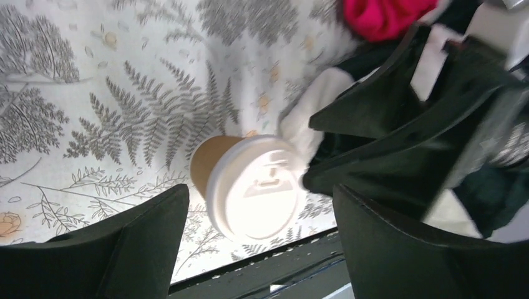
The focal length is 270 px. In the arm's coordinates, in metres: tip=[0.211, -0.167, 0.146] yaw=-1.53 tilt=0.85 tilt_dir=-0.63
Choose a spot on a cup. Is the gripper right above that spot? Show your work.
Cup: at (247, 170)
Where the gripper would land: (221, 164)
Gap right in the picture ≈ 0.015 m
Gap up in the picture ≈ -0.005 m
Picture right, in the arm's axes = (cos(yaw), sin(yaw)) = (cos(-1.53), sin(-1.53)) = (0.041, -0.999)
Picture up, in the arm's axes = (-sin(yaw), cos(yaw)) = (0.999, 0.041)
Move = gap right · picture right + gap up · picture up = 0.015 · (0.041, -0.999) + (-0.005) · (0.999, 0.041) = (-0.004, -0.015) m
Goal = tip + move = (0.211, -0.167) + (-0.004, -0.015) = (0.207, -0.182) m
Distance to move = √((-0.004)² + (-0.015)²) = 0.016 m
Lined up (within 0.02 m)? 0.016 < 0.02, so yes
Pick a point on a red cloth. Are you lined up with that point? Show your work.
Red cloth: at (380, 18)
Where the gripper would land: (221, 164)
Gap right in the picture ≈ 0.250 m
Gap up in the picture ≈ 0.138 m
Picture right, in the arm's axes = (cos(yaw), sin(yaw)) = (cos(-1.53), sin(-1.53)) = (0.041, -0.999)
Picture up, in the arm's axes = (-sin(yaw), cos(yaw)) = (0.999, 0.041)
Move = gap right · picture right + gap up · picture up = 0.250 · (0.041, -0.999) + 0.138 · (0.999, 0.041) = (0.148, -0.244) m
Goal = tip + move = (0.211, -0.167) + (0.148, -0.244) = (0.359, -0.411) m
Distance to move = √(0.148² + (-0.244)²) = 0.285 m
Lined up (within 0.02 m)? 0.285 ≥ 0.02, so no
